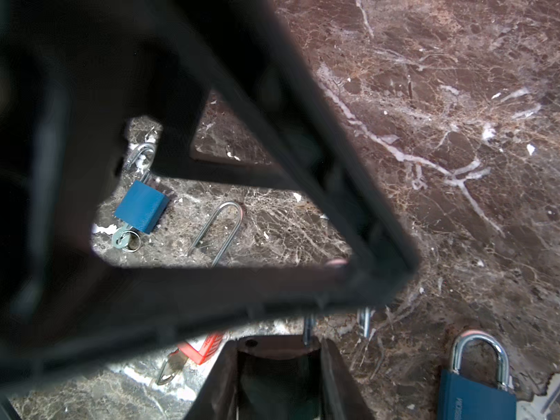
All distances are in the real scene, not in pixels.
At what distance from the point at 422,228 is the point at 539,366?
10.2 cm

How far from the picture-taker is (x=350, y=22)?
24.4 cm

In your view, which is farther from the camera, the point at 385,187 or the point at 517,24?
the point at 517,24

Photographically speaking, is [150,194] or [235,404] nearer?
[235,404]

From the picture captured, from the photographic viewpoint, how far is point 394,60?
22.5 centimetres

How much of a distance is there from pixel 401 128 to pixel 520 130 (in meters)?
0.09

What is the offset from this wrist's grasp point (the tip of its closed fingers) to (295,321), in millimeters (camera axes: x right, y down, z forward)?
(14, 23, 78)

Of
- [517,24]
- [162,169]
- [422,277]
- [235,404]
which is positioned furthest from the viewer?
[517,24]

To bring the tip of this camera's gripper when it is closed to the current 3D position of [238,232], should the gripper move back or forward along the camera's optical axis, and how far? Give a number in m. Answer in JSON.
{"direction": "forward", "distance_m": 0.102}

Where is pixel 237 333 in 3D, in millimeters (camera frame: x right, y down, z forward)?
(-32, 86, 172)

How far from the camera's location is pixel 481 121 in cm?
19.8

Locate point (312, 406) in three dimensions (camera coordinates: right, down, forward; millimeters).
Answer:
(9, 53, 66)

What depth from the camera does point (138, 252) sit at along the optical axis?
200mm

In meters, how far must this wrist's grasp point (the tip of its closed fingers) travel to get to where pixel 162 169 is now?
0.09

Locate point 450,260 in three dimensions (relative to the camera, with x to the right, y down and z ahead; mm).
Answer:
(123, 34, 171)

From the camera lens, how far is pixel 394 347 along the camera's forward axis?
159mm

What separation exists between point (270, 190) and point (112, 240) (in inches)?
5.76

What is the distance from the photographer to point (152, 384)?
0.555 feet

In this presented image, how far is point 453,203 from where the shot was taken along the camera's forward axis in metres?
0.18

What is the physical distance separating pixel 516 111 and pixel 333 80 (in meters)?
0.15

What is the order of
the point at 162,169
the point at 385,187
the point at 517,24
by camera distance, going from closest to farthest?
the point at 162,169 < the point at 385,187 < the point at 517,24

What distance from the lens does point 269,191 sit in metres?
0.20

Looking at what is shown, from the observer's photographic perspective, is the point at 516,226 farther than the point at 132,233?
No

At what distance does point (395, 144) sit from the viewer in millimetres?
201

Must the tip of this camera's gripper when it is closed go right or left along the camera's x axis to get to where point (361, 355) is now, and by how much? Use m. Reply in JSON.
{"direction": "right", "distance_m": 0.059}

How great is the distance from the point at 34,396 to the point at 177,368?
0.12 metres
